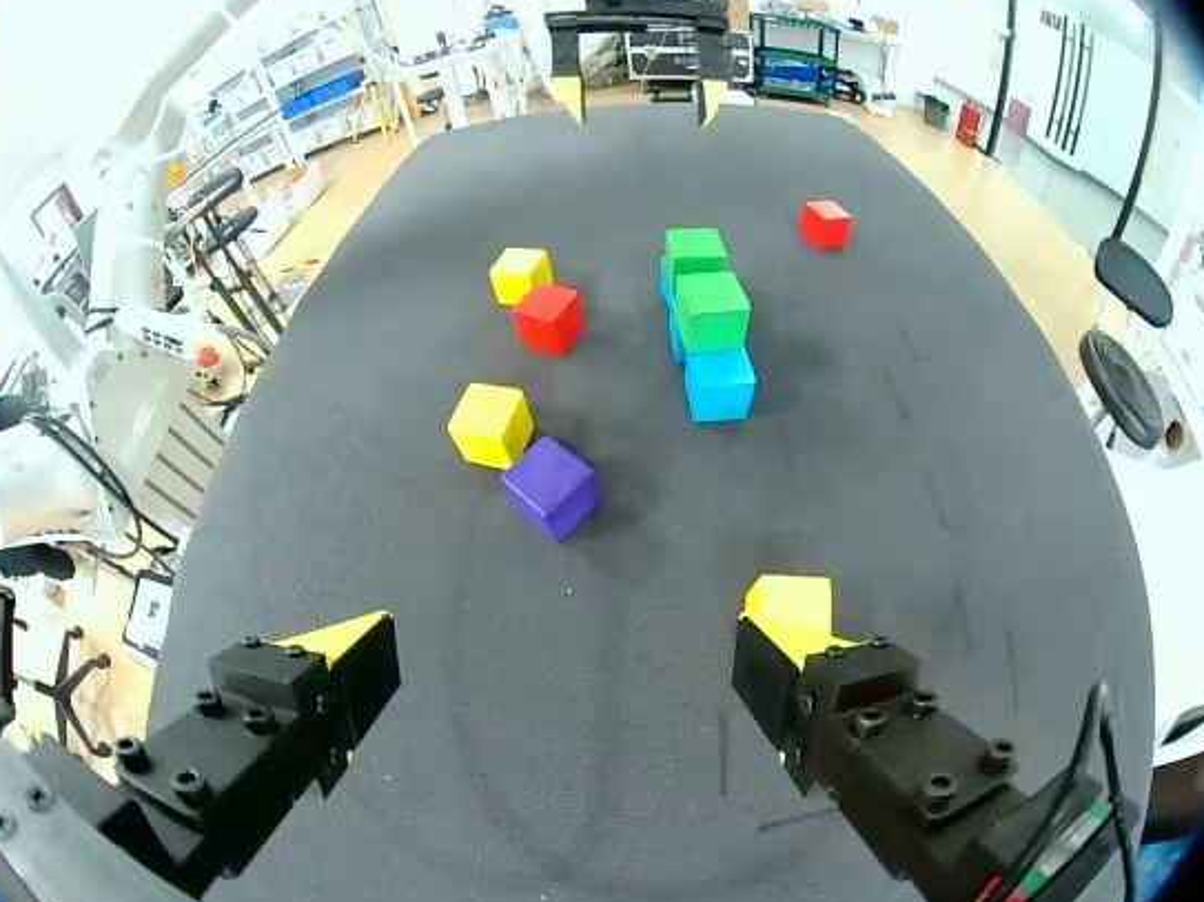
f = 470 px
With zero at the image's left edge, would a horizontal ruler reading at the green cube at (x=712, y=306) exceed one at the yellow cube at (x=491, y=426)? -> yes
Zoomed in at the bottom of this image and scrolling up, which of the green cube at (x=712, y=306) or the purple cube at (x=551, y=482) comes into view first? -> the purple cube
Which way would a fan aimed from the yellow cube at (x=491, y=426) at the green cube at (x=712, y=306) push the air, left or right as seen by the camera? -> right
